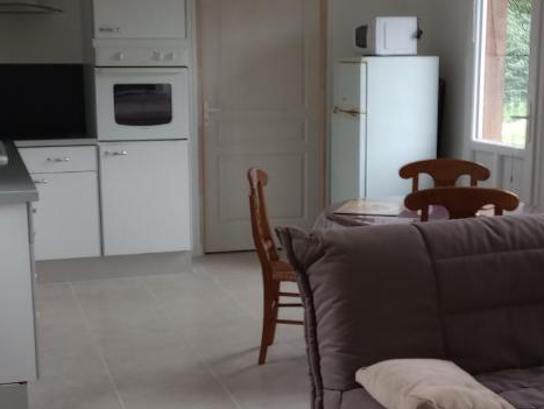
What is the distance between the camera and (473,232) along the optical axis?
3.10m

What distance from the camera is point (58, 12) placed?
21.4 ft

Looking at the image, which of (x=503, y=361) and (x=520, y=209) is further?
(x=520, y=209)

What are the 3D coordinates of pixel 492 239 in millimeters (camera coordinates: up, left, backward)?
(-113, -708, -3101)

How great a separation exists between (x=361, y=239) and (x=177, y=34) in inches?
146

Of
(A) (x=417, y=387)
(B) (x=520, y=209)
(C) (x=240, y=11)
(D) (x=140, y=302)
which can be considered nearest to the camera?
(A) (x=417, y=387)

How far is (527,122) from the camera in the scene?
5701 mm

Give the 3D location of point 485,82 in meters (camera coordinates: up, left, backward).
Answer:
(0.79, -1.38, -6.28)

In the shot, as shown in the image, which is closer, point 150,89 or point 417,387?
point 417,387

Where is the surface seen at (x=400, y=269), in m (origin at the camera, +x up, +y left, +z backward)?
(-0.20, -0.39, -2.97)

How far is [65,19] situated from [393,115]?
2277mm

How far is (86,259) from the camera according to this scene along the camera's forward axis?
6.41 m

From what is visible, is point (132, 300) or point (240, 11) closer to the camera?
point (132, 300)

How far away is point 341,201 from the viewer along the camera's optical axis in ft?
22.2

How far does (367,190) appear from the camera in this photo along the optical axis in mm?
6473

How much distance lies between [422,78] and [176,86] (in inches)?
64.0

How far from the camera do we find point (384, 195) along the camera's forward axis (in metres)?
6.54

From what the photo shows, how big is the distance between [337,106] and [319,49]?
663mm

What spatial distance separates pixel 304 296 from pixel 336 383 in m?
0.29

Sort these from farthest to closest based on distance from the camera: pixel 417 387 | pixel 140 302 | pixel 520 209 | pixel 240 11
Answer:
pixel 240 11
pixel 140 302
pixel 520 209
pixel 417 387

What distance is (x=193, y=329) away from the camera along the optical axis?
520cm

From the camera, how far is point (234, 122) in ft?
23.3

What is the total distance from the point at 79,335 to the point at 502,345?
271 cm
